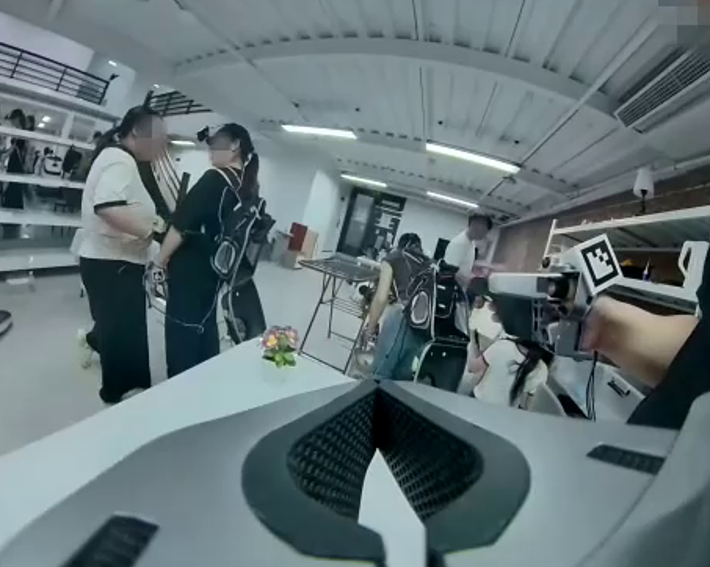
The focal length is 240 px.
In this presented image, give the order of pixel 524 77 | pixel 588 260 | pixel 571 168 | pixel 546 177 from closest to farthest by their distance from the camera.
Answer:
pixel 588 260
pixel 524 77
pixel 571 168
pixel 546 177

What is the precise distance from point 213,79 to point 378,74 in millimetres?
2587

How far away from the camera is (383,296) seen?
1453mm

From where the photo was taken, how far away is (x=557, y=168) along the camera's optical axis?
2.482 meters

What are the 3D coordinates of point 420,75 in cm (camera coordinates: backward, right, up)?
(-181.8, 63.8, 209.5)

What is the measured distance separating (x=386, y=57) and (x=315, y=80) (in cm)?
133.1

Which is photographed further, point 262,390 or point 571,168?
point 571,168

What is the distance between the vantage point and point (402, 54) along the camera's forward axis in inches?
56.09

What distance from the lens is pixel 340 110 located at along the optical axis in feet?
9.924

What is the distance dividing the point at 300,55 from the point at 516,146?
2.879 m

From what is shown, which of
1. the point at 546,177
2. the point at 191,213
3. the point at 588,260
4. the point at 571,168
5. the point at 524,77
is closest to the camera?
the point at 588,260

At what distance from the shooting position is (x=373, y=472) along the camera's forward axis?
1.363 feet

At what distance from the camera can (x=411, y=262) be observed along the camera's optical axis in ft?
4.426

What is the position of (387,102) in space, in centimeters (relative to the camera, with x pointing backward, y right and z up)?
(-252.4, 39.5, 232.7)

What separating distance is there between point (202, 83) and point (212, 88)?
0.190 metres

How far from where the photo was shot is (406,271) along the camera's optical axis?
4.427ft

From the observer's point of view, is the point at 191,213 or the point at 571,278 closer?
the point at 571,278

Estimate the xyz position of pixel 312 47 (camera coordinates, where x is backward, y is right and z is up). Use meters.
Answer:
(-1.621, -0.450, 2.218)

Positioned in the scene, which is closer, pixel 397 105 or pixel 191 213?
pixel 191 213

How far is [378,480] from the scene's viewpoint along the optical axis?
0.399 m

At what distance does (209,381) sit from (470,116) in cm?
331.9

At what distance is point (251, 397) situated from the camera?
0.528m

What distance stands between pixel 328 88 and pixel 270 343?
3303mm
